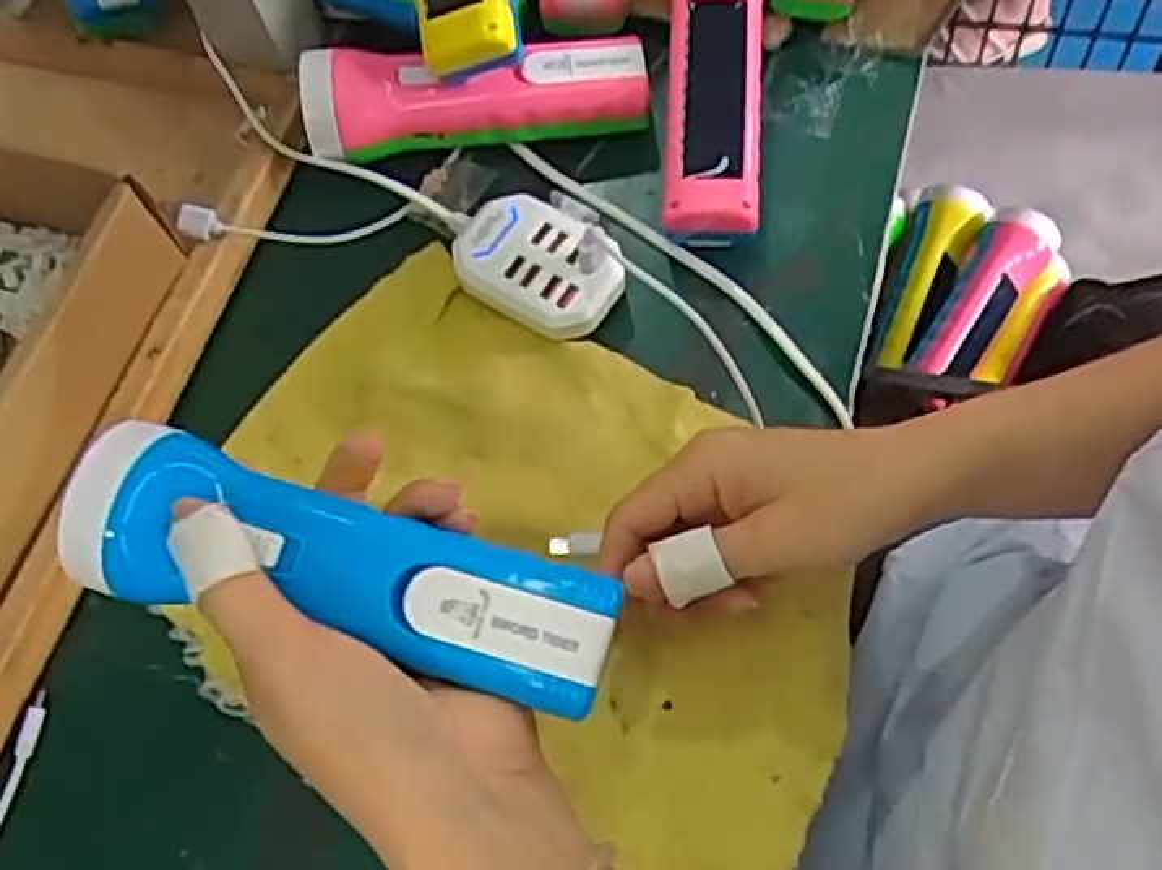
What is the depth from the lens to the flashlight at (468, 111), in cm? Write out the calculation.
Edge pixels: (301, 107), (650, 91)
Actual size across the view ≈ 16.8 cm
Size in the image = √((650 - 301)² + (107 - 91)²) = 349 px
Focal length ≈ 1040 px
Distance from the camera = focal length · actual size / size in the image = 1040 · 16.8 / 349 = 50.1 cm
